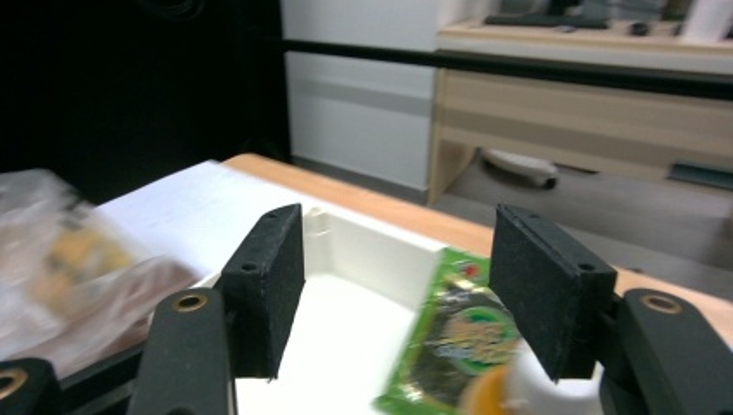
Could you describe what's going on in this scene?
Two dark gripper fingers reach over a table holding a white open container, with a colourful packet and a blurry white and orange object at the right. A crinkled bag lies to the left, and a pale wooden desk stands in the background.
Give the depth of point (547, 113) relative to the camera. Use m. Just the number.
1.30
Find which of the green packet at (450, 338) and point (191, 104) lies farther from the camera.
point (191, 104)
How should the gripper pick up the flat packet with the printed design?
Pinch it gently by an edge.
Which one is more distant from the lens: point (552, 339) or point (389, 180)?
point (389, 180)
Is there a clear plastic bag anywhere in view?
Yes, there is a clear, crinkled plastic bag on the left.
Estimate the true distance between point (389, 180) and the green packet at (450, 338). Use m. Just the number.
1.50
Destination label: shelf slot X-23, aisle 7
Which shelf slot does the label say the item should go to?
Slot X-23
